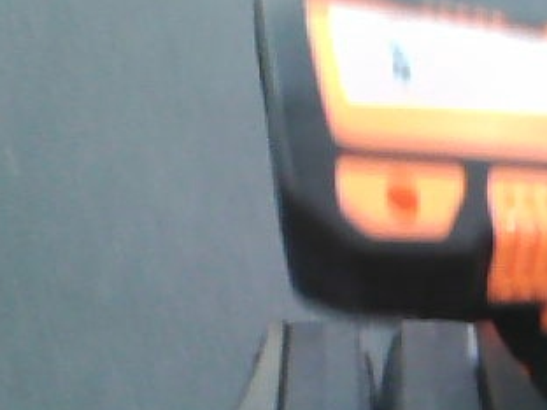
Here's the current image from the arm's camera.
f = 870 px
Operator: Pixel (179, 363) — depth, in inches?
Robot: About 14 inches
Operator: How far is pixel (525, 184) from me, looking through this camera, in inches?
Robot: About 7 inches
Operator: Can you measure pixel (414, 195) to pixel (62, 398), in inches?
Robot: About 8 inches
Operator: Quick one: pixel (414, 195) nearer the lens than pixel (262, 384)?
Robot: No
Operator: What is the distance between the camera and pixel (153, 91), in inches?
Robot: About 18 inches
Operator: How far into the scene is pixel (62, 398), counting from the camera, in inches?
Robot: About 13 inches
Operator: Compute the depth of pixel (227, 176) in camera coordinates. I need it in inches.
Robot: About 16 inches
